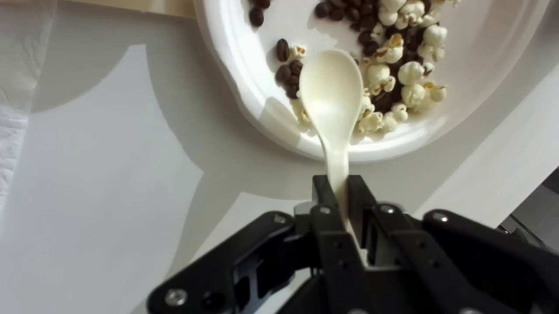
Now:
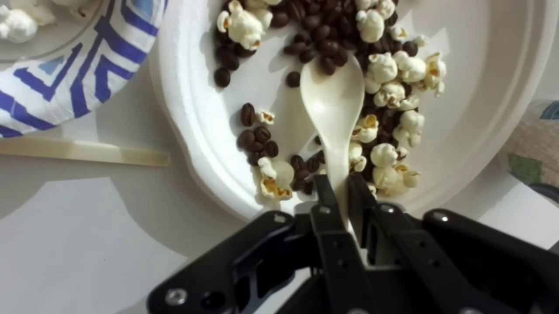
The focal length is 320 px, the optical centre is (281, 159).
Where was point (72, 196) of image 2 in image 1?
[152, 65]
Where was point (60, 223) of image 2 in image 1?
[143, 96]
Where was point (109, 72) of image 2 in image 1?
out of view
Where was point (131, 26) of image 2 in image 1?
out of view
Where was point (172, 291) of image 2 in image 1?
on the gripper
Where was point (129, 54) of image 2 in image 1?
out of view
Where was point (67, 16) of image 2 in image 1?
out of view
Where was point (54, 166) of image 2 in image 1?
[134, 31]
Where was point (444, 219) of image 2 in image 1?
on the gripper
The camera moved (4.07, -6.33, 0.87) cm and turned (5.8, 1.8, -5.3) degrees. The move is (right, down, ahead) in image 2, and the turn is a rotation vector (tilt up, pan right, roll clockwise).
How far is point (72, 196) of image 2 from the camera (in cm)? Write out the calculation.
In image 1: (152, 65)
Lens distortion: small
Corrected for the turn = (152, 65) rotated by (-5.8, -1.8, 5.3) degrees = (151, 87)
Disparity in y = 87 - 196 = -109 px
Pixels from centre = 87 - 159 = -72 px
Depth = (focal length * move down - pixels from centre * move ahead) / disparity = (320 * (-6.33) - (-72) * 0.87) / (-109) = (-2025.6 - (-62.64)) / (-109) = -1962.96 / (-109) = 18.0 cm
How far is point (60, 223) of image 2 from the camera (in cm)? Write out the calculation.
In image 1: (143, 96)
Lens distortion: small
Corrected for the turn = (143, 96) rotated by (-5.8, -1.8, 5.3) degrees = (138, 116)
Disparity in y = 116 - 223 = -107 px
Pixels from centre = 116 - 159 = -43 px
Depth = (focal length * move down - pixels from centre * move ahead) / disparity = (320 * (-6.33) - (-43) * 0.87) / (-107) = (-2025.6 - (-37.41)) / (-107) = -1988.19 / (-107) = 18.6 cm
